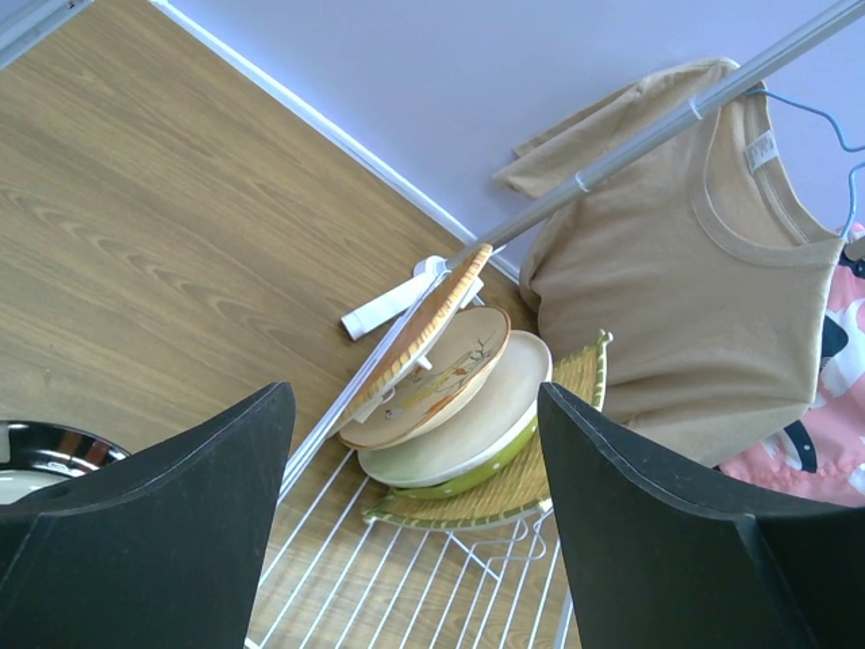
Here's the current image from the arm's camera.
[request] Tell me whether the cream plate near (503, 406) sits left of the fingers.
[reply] no
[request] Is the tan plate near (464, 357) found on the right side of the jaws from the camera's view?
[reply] yes
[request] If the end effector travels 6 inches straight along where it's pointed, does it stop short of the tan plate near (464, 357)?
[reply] yes
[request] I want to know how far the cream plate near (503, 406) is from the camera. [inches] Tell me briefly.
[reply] Looking through the camera, the cream plate near (503, 406) is about 17.9 inches away.
